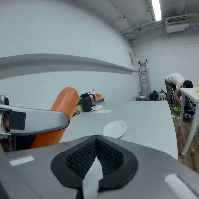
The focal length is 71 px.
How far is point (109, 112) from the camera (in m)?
0.661
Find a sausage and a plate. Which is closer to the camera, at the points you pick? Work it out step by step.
Sausage: pixel (62, 104), depth ≈ 12.7 cm
Plate: pixel (115, 128), depth ≈ 38.4 cm
Compare the depths: 12.7 < 38.4
Closer to the camera: sausage
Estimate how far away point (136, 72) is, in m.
2.780
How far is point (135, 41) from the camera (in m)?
2.504
